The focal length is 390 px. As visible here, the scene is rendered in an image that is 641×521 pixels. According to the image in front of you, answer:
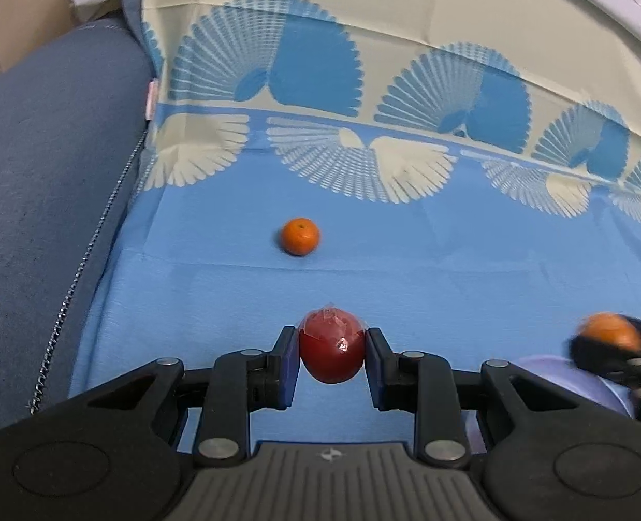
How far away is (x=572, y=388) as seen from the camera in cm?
30.1

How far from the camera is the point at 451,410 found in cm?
7.4

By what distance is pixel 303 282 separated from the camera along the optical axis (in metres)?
0.37

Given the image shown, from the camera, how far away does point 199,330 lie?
0.31 meters

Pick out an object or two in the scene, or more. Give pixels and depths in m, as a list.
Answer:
- dark blue armrest [19, 187]: 0.211 m
- red fruit [333, 345]: 0.138 m
- blue cloth [449, 291]: 0.386 m
- small orange [300, 236]: 0.376 m

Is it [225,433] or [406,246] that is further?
[406,246]

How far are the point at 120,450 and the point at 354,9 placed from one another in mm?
534

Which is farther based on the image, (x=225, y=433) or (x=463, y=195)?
(x=463, y=195)

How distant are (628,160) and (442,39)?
1.711 feet

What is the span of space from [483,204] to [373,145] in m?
0.18

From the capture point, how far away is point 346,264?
39.3cm

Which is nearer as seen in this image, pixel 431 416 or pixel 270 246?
pixel 431 416

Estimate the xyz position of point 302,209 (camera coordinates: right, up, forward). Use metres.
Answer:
(-0.021, 0.058, 0.441)

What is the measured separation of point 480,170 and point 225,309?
43.1 centimetres

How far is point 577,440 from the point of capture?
0.05 meters

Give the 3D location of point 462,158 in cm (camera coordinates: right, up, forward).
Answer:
(21.7, 15.6, 55.1)

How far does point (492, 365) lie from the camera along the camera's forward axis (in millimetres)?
92

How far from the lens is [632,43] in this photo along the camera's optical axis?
0.46 meters
